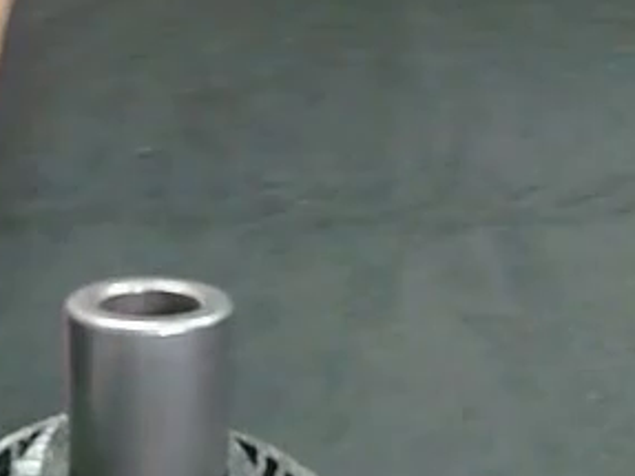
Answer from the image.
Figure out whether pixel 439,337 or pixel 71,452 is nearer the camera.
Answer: Pixel 71,452.
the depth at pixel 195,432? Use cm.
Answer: Approx. 11.1 centimetres.
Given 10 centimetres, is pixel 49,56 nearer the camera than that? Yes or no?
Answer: No.
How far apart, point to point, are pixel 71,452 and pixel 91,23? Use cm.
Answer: Approx. 19.9 centimetres.
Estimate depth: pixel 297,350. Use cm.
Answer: Approx. 24.3 centimetres.
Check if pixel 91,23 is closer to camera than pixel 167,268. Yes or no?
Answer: No.
